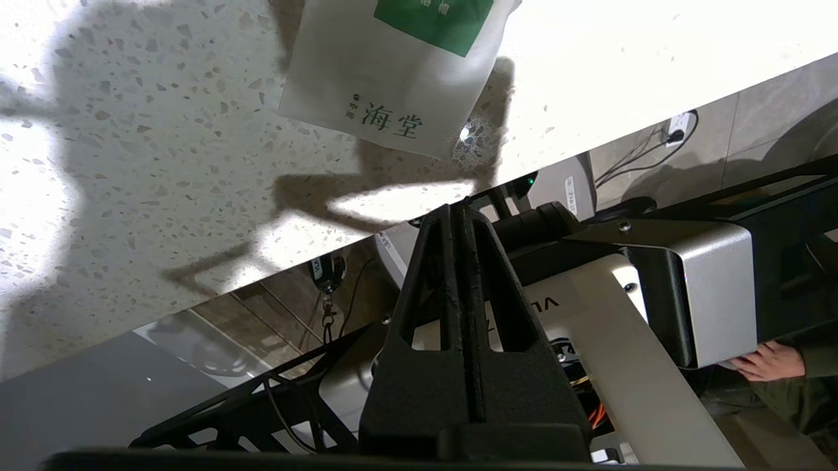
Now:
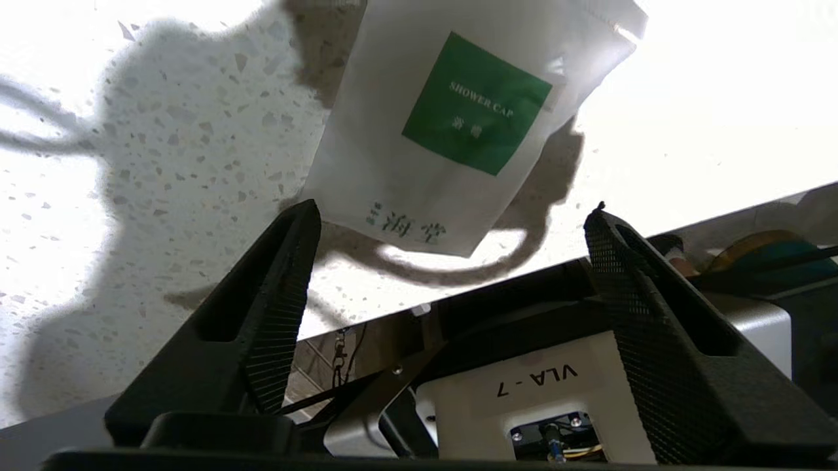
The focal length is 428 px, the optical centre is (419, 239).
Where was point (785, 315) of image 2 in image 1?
[746, 234]
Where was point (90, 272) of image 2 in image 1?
[76, 199]
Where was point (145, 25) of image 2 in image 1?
out of view
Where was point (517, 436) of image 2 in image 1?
hidden
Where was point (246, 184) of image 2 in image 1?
[227, 93]
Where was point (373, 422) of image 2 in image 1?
[366, 370]
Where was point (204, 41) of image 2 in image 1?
out of view
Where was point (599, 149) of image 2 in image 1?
[561, 45]
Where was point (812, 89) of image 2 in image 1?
out of view
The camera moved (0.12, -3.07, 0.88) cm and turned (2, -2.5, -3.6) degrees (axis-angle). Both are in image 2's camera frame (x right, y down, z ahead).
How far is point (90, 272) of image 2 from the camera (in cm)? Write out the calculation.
Same point in image 1: (76, 199)
Lens distortion: small
Without the rotation = (76, 199) rotated by (-2, 2.5, 3.6) degrees = (109, 195)
Disparity in y = 195 − 272 = -77 px
Pixels from centre = 195 − 239 = -44 px
Depth = (focal length × move down − pixels from centre × move ahead) ÷ disparity = (428 × (-3.07) − (-44) × 0.88) ÷ (-77) = (-1313.96 − (-38.72)) ÷ (-77) = -1275.24 ÷ (-77) = 16.6 cm
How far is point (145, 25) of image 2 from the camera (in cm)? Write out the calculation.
Same point in image 1: out of view, so can't triangulate
Estimated depth ≈ 10.9 cm
